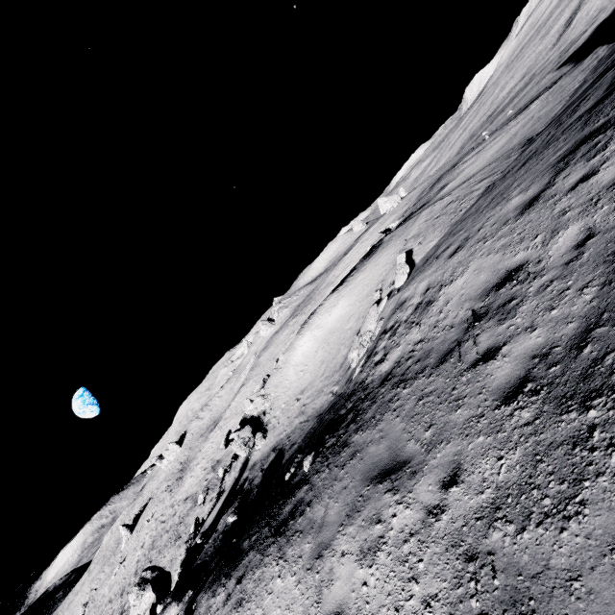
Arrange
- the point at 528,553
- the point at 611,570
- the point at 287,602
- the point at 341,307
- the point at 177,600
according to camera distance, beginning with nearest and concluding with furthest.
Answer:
the point at 611,570 → the point at 528,553 → the point at 287,602 → the point at 177,600 → the point at 341,307

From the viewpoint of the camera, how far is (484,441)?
367 centimetres

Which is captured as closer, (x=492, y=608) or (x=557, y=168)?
(x=492, y=608)

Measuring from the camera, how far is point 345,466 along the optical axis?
20.6ft

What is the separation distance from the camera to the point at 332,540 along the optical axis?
16.0 ft

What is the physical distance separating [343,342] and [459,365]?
10.0 meters

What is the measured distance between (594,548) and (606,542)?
10cm

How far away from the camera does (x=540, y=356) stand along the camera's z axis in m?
3.86

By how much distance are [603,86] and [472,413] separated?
10812 millimetres

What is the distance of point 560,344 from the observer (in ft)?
12.2

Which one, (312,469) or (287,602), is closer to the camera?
(287,602)

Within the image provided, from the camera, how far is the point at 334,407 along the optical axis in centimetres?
1052

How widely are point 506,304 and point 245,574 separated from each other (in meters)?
7.65

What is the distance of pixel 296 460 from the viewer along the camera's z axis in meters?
9.35

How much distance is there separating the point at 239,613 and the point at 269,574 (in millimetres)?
961

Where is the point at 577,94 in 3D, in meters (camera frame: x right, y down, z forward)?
(10.33, -8.15, 11.78)

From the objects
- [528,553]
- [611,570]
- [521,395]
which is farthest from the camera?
[521,395]

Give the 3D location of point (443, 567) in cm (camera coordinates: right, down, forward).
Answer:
(138, 264, 313)

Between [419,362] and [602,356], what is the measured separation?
12.5 feet

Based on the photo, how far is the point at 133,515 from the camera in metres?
56.5

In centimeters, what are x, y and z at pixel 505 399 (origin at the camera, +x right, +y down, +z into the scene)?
(249, 115, 385)

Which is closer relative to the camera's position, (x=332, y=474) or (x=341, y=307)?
(x=332, y=474)

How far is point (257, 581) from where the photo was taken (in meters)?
6.03
